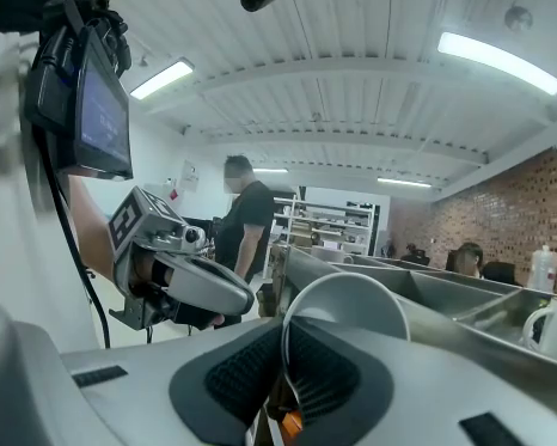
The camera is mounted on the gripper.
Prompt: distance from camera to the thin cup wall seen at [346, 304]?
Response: 122 mm

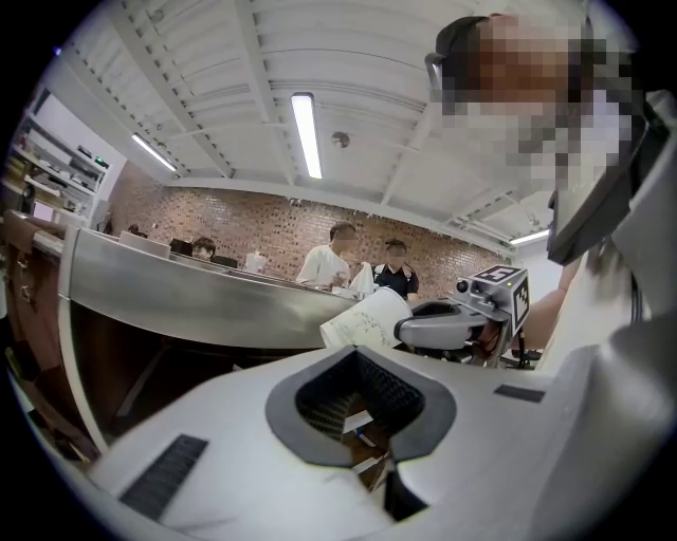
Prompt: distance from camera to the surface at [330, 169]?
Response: 2178 mm

